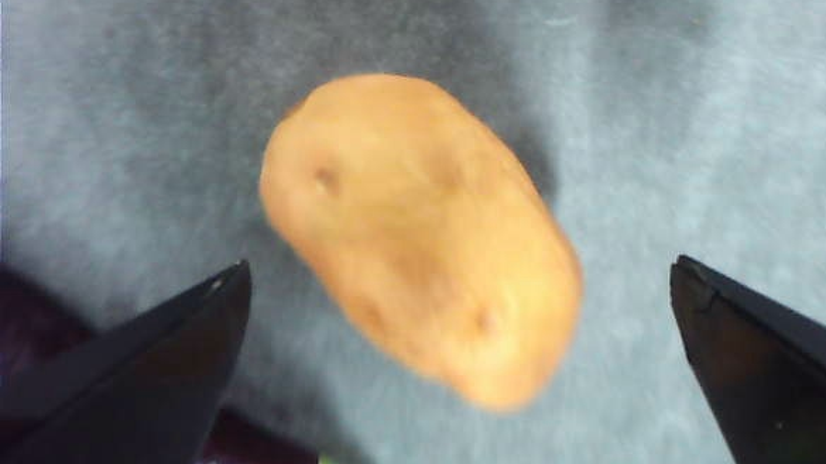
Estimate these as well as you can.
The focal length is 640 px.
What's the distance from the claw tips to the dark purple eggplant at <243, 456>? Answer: approx. 8.9 cm
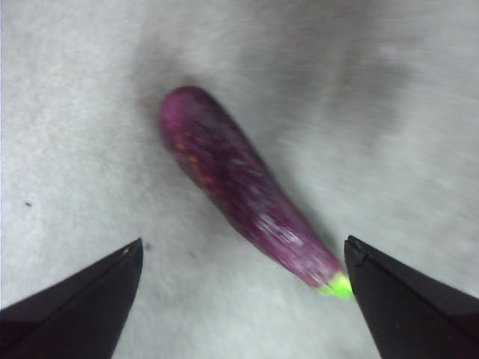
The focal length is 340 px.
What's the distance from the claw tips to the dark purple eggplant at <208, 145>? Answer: approx. 7.2 cm
